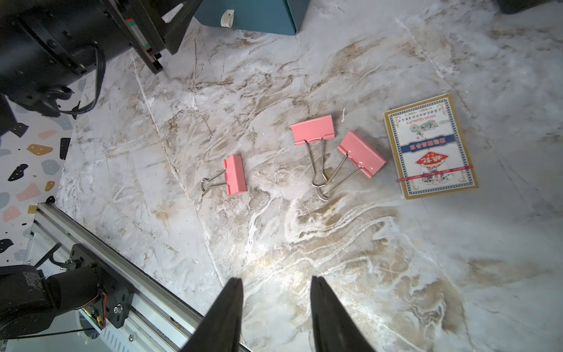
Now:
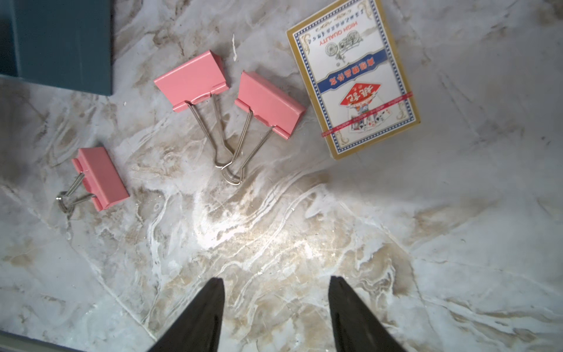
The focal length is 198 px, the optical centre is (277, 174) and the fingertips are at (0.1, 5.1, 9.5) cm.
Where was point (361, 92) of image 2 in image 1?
[433, 158]
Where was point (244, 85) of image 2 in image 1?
[347, 137]
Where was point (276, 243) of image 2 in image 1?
[344, 253]
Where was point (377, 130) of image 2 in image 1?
[442, 185]
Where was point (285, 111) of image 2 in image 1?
[373, 159]
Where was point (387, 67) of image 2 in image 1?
[455, 146]
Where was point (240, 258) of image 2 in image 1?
[312, 257]
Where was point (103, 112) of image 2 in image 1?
[247, 136]
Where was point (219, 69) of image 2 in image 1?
[332, 125]
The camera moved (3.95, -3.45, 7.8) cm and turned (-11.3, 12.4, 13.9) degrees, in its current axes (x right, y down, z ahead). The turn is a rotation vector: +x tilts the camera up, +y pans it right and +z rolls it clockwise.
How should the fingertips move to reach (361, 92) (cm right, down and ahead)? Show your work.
In image 1: (433, 158)
Lens distortion: small
Corrected for the turn = (433, 158) rotated by (11.3, -12.4, -13.9) degrees = (367, 93)
Disparity in x = 367 - 361 = 6 px, too small to triangulate
Estimated depth ≈ 12.9 cm
Right of the camera ≈ 5.5 cm
Down from the camera ≈ -5.0 cm
From the fingertips = (right, down, depth) - fingertips = (5.5, -5.0, 12.9) - (0.1, 5.1, 9.5) = (5.4, -10.1, 3.4) cm
Would closing now pinch that exact spot? no
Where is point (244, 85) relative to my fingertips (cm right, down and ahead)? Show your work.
In image 1: (347, 137)
Lens distortion: small
Corrected for the turn = (347, 137) rotated by (11.3, -12.4, -13.9) degrees = (289, 86)
Disparity in x = 289 - 244 = 45 px
Pixels from centre = 289 - 277 = 12 px
Depth = (focal length · move right - pixels from centre · move ahead) / disparity = (198 · 3.95 - 12 · 7.8) / 45 = (782.1 - 93.6) / 45 = 688.5 / 45 = 15.3 cm
Right of the camera ≈ -2.5 cm
Down from the camera ≈ -6.5 cm
From the fingertips = (right, down, depth) - fingertips = (-2.5, -6.5, 15.3) - (0.1, 5.1, 9.5) = (-2.6, -11.6, 5.8) cm
Would closing now pinch that exact spot? no
